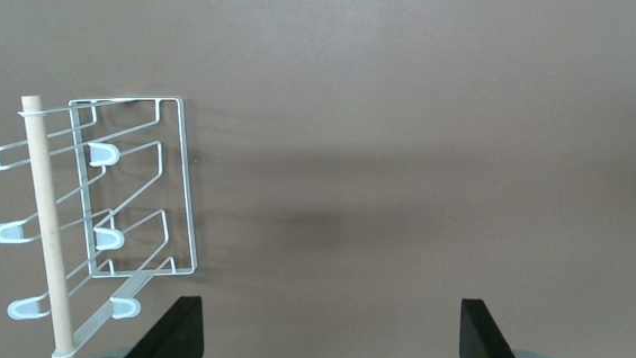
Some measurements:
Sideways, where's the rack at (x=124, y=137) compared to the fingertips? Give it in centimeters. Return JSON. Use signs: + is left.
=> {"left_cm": 26.6}
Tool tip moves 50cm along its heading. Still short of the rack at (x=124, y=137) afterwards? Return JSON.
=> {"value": false}
